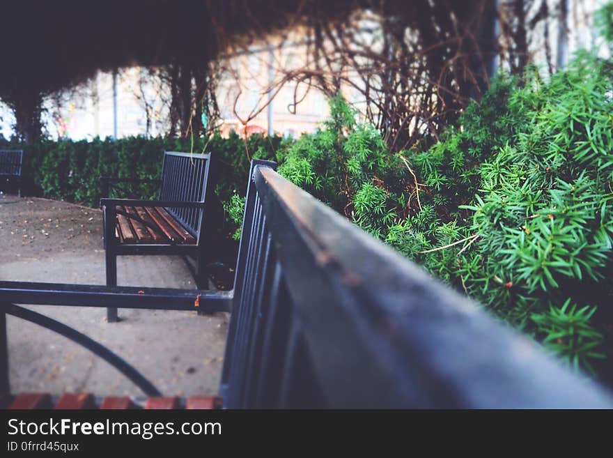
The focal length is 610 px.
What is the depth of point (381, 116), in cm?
319.3
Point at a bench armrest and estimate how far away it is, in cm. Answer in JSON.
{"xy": [148, 203], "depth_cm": 291.3}
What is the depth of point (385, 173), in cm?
224.5
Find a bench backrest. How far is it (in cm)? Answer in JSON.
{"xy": [186, 185], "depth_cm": 344.6}
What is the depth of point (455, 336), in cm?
100.6
